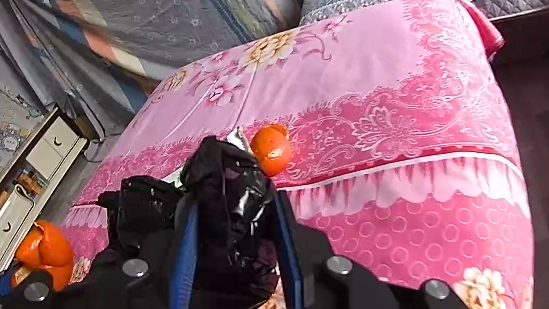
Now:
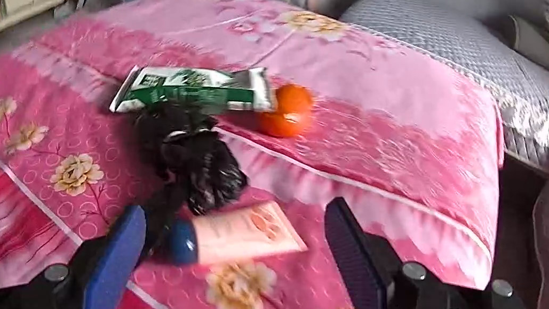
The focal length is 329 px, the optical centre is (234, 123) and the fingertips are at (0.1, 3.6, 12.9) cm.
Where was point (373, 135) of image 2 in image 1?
[346, 123]
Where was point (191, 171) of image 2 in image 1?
[221, 237]
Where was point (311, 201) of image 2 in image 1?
[313, 214]
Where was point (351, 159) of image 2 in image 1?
[334, 157]
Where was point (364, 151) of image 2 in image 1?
[343, 143]
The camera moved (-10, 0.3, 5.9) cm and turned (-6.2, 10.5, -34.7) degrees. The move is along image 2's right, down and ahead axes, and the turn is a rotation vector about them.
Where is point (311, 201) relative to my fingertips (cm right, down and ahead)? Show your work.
Same point in image 1: (313, 214)
Lens distortion: small
With the camera's turn undone = (313, 214) rotated by (6.2, -10.5, 34.7) degrees = (201, 188)
Shift in x = 201 - 311 = -110 px
Pixels from centre = 201 - 234 = -33 px
Depth = (focal length * move right - pixels from centre * move ahead) / shift = (329 * (-10) - (-33) * 5.9) / (-110) = (-3290 - (-194.7)) / (-110) = -3095.3 / (-110) = 28.1 cm
Right of the camera ≈ 6.9 cm
Down from the camera ≈ 7.0 cm
Offset = (right, down, depth) - fingertips = (6.9, 7.0, 28.1) - (0.1, 3.6, 12.9) = (6.8, 3.4, 15.2) cm
Between the fingers? no
